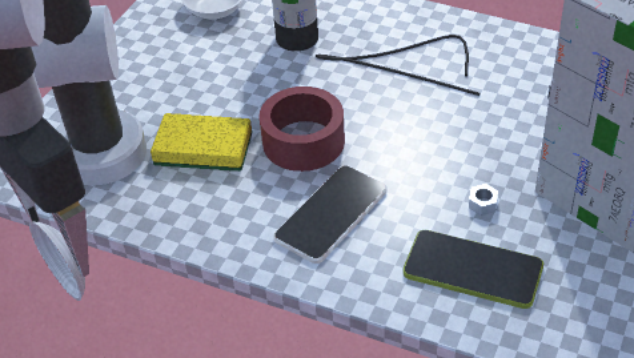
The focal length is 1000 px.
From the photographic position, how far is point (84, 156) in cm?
121.7

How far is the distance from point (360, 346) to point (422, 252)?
108.1 centimetres

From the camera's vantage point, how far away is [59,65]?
110.9 cm

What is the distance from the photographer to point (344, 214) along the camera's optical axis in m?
1.166

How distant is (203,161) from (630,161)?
0.509 m

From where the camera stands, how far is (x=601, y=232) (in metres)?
1.133

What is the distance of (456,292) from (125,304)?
133.4 cm

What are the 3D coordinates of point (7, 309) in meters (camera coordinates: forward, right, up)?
(2.291, -0.685, -0.290)

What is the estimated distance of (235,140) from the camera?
4.062ft

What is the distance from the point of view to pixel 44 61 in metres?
1.105

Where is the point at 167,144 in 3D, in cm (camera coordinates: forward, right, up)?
(123.9, -18.2, 4.2)

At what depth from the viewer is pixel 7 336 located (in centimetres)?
224.1

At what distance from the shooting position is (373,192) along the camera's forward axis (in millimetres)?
1188
